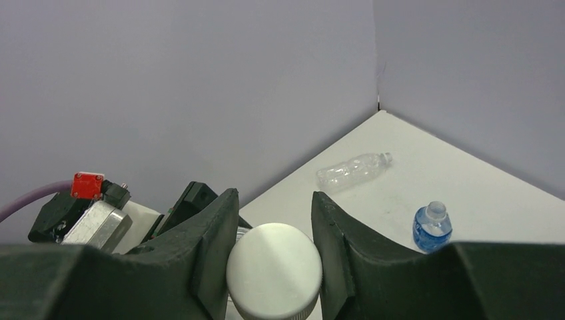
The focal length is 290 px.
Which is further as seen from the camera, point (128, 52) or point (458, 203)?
point (458, 203)

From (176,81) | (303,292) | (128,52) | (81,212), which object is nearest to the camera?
(303,292)

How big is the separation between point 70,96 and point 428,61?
30.56 inches

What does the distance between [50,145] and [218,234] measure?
0.560 m

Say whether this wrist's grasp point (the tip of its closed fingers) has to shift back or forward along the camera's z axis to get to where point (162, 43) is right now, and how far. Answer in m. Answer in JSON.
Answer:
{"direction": "forward", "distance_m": 0.373}

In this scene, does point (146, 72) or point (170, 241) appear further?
point (146, 72)

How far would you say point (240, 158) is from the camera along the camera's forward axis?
75.8 centimetres

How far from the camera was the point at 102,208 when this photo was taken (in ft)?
0.677

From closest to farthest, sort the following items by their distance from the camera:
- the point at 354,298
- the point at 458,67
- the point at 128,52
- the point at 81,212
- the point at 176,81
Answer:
1. the point at 354,298
2. the point at 81,212
3. the point at 128,52
4. the point at 176,81
5. the point at 458,67

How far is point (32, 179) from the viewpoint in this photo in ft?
1.700

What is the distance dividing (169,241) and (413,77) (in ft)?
2.768

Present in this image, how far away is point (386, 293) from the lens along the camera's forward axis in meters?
0.054

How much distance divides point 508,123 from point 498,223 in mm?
223

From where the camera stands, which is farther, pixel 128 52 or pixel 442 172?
pixel 442 172

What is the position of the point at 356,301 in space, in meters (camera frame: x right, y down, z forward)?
(0.018, 0.035, 0.070)

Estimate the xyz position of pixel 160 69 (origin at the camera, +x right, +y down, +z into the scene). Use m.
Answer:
(-0.227, -0.171, 0.543)

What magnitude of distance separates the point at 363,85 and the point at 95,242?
836mm

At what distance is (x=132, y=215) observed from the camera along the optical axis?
0.735ft

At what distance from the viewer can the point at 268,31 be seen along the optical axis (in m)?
0.627

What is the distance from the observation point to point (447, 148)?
80.1cm

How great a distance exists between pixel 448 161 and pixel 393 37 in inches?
14.31

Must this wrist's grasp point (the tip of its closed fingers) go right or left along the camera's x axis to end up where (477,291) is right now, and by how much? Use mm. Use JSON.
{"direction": "right", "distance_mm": 26}

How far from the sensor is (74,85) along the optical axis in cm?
48.2

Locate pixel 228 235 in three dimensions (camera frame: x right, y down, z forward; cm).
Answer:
(-2.2, 3.2, 12.4)

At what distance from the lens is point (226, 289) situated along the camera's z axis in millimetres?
119

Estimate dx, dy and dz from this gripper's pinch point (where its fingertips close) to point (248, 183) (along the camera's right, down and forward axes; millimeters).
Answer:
(-88, 50, 672)

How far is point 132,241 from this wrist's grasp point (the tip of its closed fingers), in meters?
0.135
